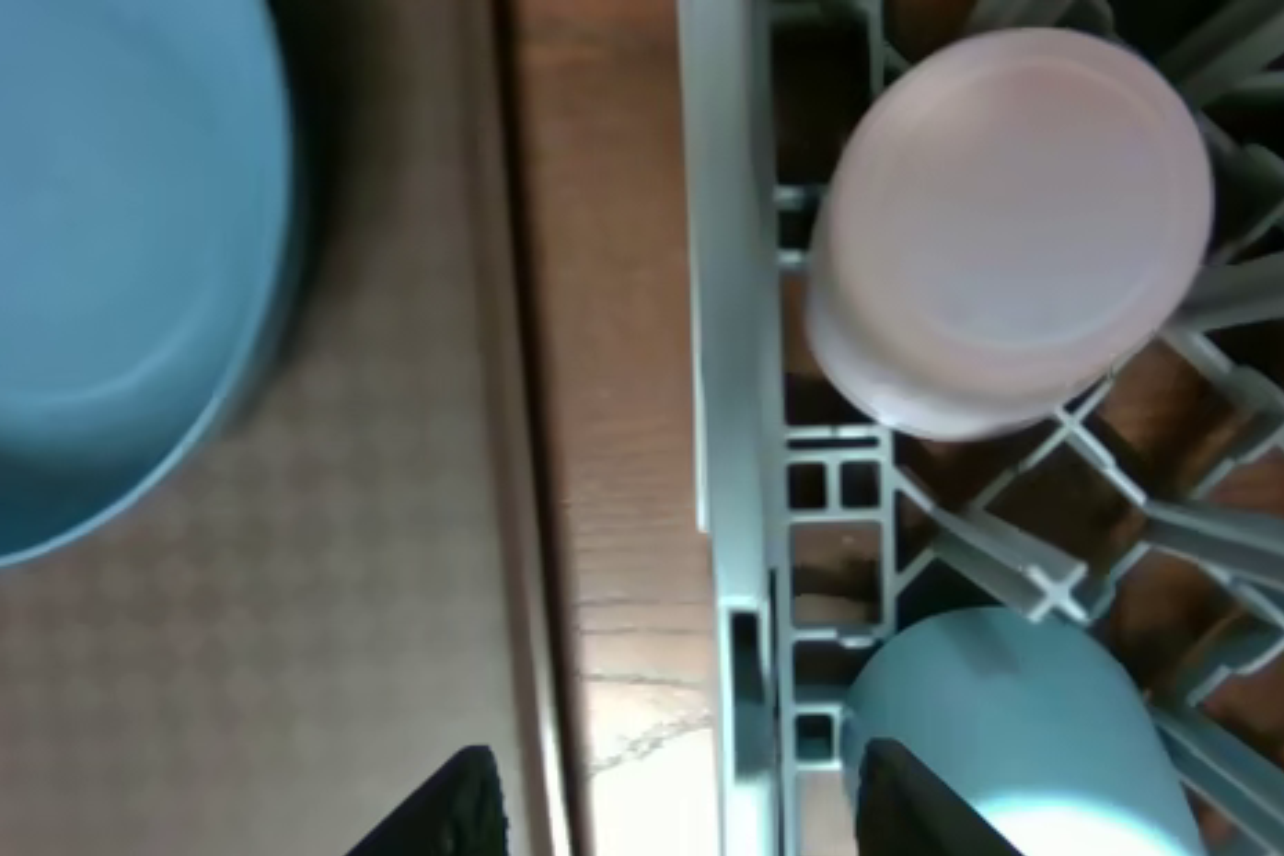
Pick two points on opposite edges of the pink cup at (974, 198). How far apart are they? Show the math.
Actual span: about 5.7 cm
Edges: (891, 87), (1106, 374)
Apparent span = sqrt((1106 - 891)^2 + (374 - 87)^2) = 359 px
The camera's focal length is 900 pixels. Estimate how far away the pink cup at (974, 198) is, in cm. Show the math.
Distance = focal length * actual span / apparent span = 900 * 5.7 / 359 = 14.3 cm
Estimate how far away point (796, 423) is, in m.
0.245
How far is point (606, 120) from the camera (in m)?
0.244
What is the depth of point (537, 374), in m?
0.253
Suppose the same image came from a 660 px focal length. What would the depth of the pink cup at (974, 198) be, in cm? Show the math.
Distance = focal length * actual span / apparent span = 660 * 5.7 / 359 = 10.5 cm
